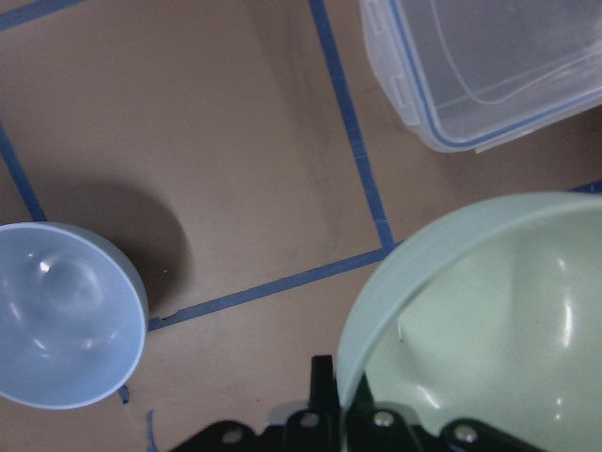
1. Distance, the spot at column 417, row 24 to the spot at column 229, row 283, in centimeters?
23.4 centimeters
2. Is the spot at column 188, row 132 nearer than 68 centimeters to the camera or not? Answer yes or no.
yes
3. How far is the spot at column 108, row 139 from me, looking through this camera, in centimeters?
31.7 centimeters
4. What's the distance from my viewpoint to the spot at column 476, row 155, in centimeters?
32.4 centimeters
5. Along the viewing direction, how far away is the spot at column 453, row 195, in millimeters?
331 millimeters
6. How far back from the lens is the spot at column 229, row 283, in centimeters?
34.7 centimeters
